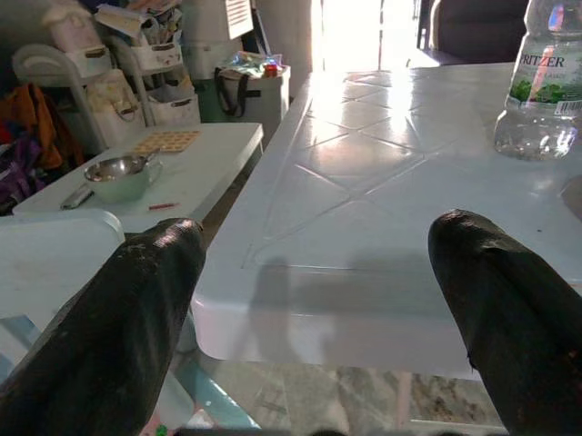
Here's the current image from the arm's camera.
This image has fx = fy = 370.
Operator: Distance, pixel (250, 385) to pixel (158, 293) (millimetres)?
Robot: Around 942 mm, point to point.
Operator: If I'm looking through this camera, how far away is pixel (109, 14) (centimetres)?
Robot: Estimated at 139.3 cm.
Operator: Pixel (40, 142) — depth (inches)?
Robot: It's roughly 46.9 in from the lens.
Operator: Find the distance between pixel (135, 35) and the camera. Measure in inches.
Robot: 54.2 in from the camera.
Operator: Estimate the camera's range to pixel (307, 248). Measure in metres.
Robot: Its depth is about 0.212 m.
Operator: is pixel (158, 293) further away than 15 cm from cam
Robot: no
